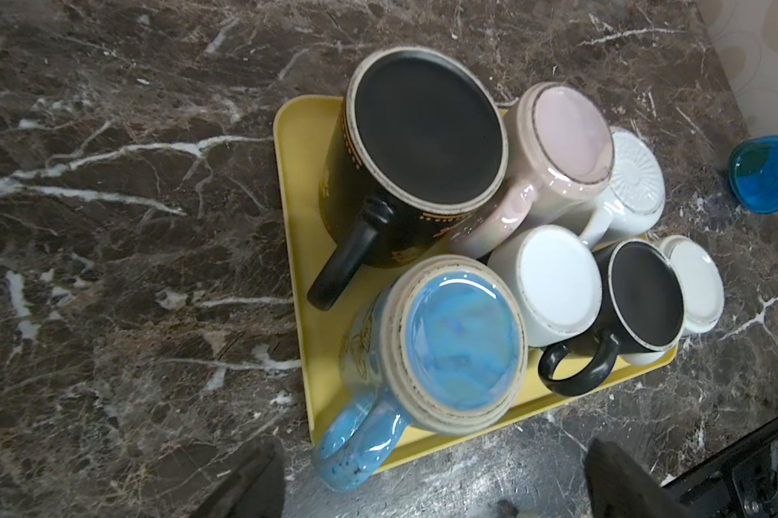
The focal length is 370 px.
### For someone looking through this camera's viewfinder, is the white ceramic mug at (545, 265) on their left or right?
Right.

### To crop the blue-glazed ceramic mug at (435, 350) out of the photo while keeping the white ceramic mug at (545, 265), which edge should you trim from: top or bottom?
Bottom.

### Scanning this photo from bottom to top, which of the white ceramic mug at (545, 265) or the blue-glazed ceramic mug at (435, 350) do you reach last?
The white ceramic mug.

